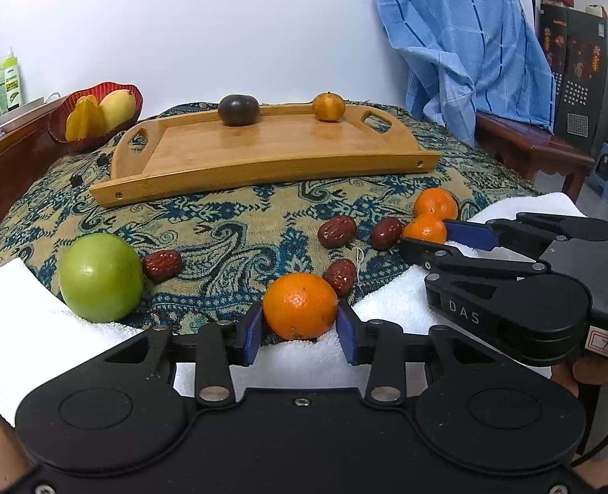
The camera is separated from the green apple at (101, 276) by 13.5 centimetres.
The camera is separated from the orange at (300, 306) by 13.4 centimetres.
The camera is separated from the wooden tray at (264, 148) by 33.4 centimetres.
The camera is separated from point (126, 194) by 23.9 centimetres.
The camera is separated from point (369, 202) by 26.8 centimetres.
